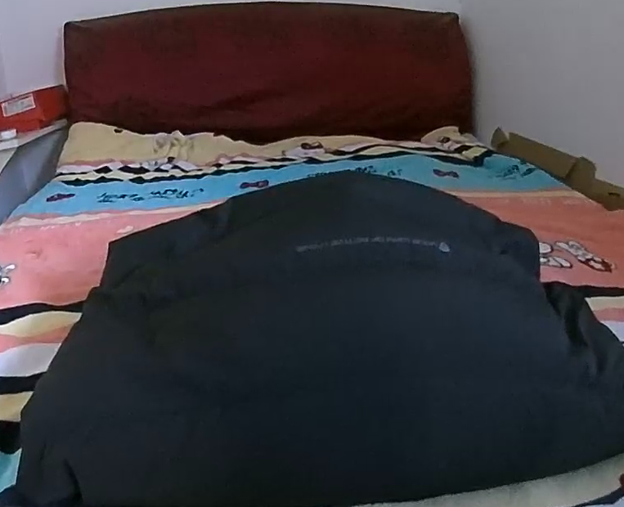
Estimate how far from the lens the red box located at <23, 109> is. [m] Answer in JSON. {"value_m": 1.386}
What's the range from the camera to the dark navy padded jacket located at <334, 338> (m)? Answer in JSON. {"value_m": 0.300}
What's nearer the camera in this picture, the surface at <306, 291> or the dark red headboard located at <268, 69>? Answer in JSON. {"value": "surface at <306, 291>"}
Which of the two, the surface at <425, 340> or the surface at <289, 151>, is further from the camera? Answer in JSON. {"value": "surface at <289, 151>"}
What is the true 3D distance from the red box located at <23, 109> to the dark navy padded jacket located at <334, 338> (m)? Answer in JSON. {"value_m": 1.512}
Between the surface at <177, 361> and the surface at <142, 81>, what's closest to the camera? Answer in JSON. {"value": "surface at <177, 361>"}
